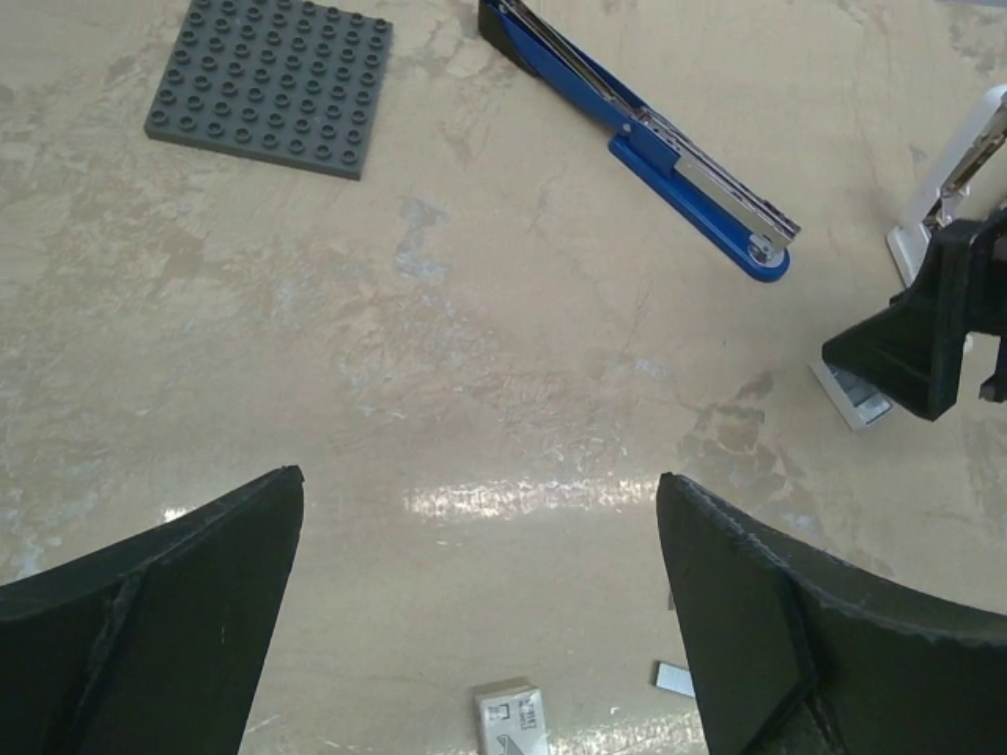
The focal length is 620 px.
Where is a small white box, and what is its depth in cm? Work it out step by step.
Location: (512, 714)
Edge pixels: (480, 723), (543, 715)
Span in pixels = sqrt((543 - 480)**2 + (723 - 715)**2) = 64 px
Physical span ~ 3.1 cm
Depth = focal length * physical span / span in pixels = 620 * 3.1 / 64 = 30.0 cm
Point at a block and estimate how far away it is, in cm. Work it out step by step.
Location: (271, 79)
Edge pixels: (170, 57), (376, 100)
Span in pixels = sqrt((376 - 170)**2 + (100 - 57)**2) = 210 px
Physical span ~ 12.6 cm
Depth = focal length * physical span / span in pixels = 620 * 12.6 / 210 = 37.2 cm
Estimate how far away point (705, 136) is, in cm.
45.9
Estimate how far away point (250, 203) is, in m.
0.367
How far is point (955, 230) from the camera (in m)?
0.273
